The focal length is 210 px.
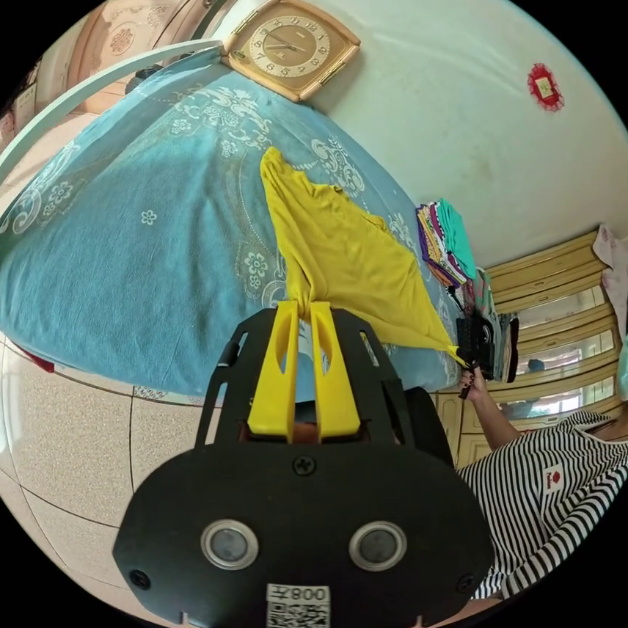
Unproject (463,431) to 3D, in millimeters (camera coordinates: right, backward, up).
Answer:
(1508, -1549, -1184)

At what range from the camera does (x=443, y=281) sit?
1044 mm

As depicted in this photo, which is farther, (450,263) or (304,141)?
(450,263)

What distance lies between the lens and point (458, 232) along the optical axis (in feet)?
2.881

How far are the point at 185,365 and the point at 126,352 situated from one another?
79mm

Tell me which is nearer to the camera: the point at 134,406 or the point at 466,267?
the point at 134,406

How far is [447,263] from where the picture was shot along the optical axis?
89.1cm

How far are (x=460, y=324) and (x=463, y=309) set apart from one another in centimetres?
25.1

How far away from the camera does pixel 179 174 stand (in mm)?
252

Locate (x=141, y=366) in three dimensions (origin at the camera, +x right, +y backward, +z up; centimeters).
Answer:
(-20.9, -19.2, -6.6)

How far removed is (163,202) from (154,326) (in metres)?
0.191

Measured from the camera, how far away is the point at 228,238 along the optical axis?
11.66 inches

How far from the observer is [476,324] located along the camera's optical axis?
3.502 ft

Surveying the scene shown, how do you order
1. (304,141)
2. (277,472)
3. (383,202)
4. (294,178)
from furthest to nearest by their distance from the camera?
(383,202) → (304,141) → (294,178) → (277,472)

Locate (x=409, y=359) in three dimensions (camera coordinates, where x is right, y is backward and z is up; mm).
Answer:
(300, -602, -145)

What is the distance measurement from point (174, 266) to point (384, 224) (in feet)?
2.177

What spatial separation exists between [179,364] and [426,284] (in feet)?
3.227

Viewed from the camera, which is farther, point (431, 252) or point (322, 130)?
point (431, 252)

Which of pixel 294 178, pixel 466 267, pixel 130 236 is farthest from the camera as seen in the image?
pixel 466 267

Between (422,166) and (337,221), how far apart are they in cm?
87.8

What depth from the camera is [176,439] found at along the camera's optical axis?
0.601 metres

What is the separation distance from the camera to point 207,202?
0.280 metres

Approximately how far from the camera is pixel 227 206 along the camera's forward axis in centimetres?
30.5
